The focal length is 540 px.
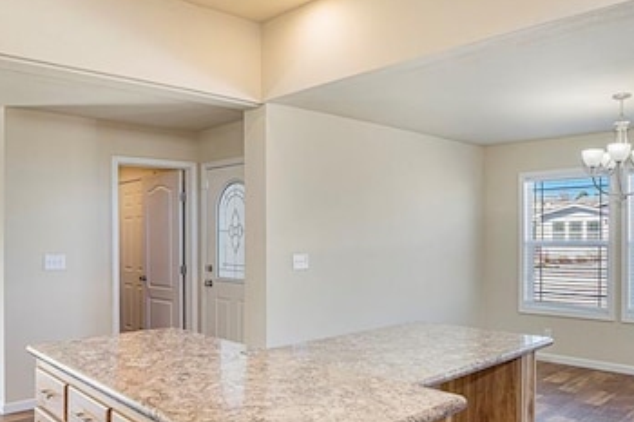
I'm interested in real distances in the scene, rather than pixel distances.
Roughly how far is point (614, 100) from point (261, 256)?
3050mm

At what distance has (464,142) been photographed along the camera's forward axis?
634 centimetres

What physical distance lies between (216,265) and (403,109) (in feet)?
7.55

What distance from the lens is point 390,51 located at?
3153mm

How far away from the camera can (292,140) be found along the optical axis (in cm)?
421

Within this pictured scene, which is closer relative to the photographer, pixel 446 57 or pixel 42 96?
pixel 446 57

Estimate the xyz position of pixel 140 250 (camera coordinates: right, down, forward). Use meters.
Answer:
(-1.99, 0.45, 6.01)

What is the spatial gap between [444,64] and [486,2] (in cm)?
54

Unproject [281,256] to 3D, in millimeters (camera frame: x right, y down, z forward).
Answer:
(-272, 347, 4081)

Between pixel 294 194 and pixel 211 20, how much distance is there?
4.51 ft

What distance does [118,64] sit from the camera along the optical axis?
10.6 ft

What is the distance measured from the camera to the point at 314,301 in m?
4.35

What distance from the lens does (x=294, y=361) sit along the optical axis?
6.93ft

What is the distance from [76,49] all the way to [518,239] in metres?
5.19

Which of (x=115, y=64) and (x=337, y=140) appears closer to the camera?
(x=115, y=64)

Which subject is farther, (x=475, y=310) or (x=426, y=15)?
(x=475, y=310)

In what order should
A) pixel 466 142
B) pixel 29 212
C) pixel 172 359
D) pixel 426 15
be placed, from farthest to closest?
pixel 466 142 > pixel 29 212 > pixel 426 15 > pixel 172 359

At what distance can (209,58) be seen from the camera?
3.68m

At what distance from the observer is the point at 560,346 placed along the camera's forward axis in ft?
20.0

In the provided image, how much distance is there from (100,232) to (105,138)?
86 cm

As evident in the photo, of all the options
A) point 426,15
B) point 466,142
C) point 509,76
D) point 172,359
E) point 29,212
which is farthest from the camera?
point 466,142

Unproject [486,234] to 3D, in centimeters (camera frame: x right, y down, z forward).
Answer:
(207, 30, 673)

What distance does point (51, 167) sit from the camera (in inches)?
177
